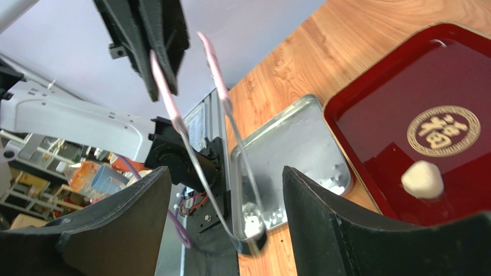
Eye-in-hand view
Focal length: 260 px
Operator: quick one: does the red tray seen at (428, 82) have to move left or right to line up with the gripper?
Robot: left
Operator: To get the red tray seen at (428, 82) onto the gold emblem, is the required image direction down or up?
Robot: down
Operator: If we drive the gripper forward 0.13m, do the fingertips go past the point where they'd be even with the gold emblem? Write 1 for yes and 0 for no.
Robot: 1
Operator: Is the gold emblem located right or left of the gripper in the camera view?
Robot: right
